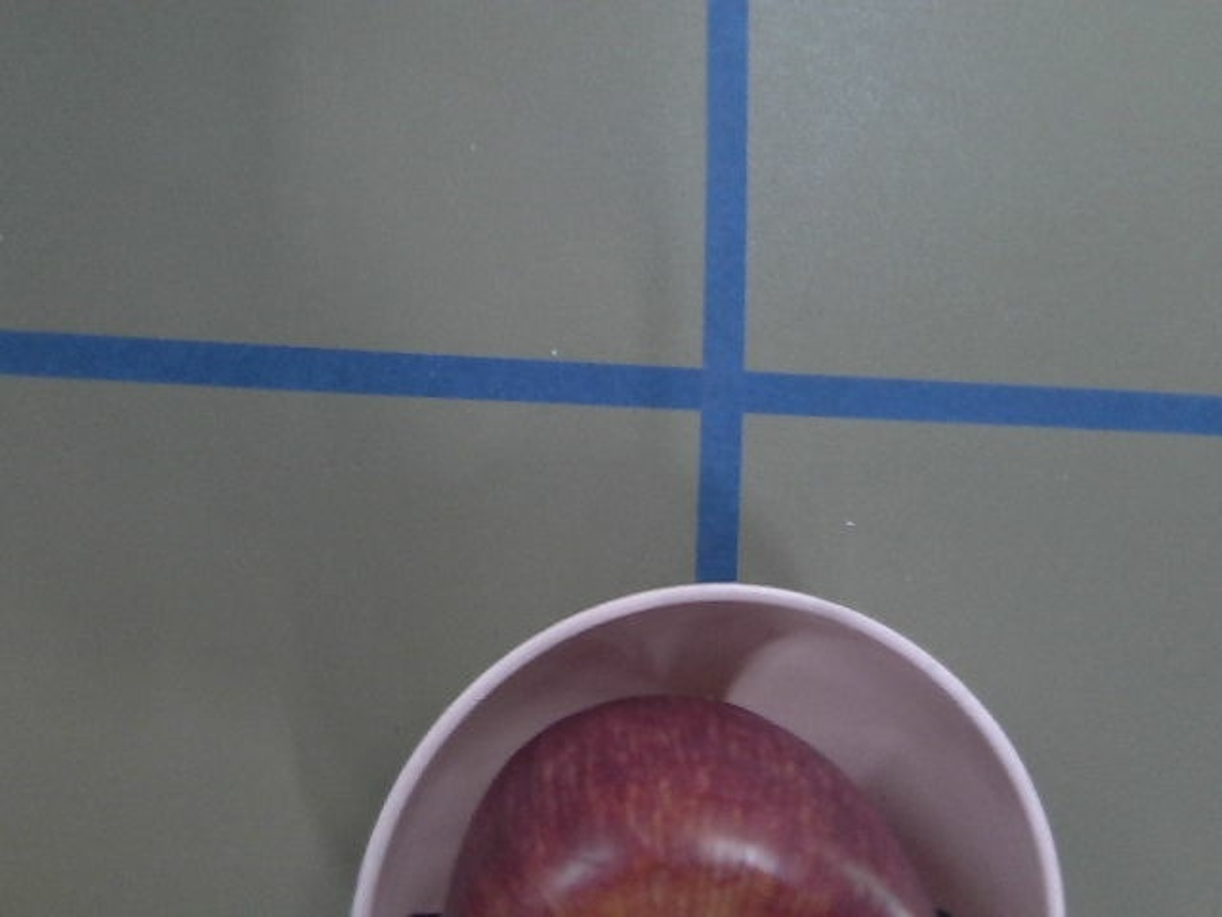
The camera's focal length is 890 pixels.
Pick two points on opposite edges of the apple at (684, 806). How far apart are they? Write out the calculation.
True span ≈ 7.0 cm
Edges: (478, 806), (873, 806)
Span in the image = 873 − 478 = 395 px
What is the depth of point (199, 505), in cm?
19.9
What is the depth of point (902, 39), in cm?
21.9
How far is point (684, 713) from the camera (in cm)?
15.8
